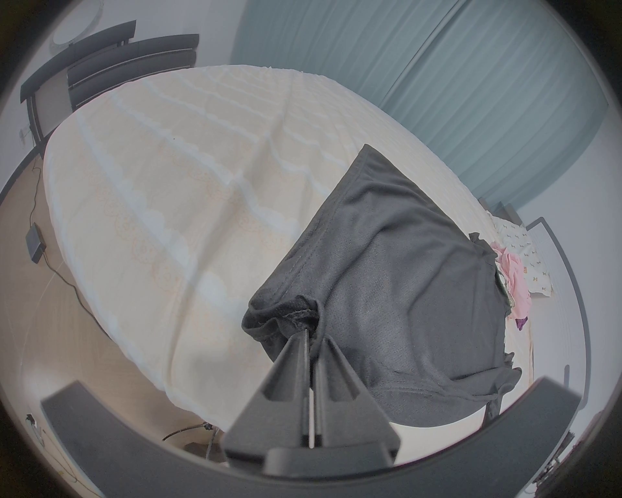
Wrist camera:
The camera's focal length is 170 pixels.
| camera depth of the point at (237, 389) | 3.1 inches |
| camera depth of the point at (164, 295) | 3.3 inches |
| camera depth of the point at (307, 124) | 10.2 inches |
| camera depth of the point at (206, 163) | 5.5 inches |
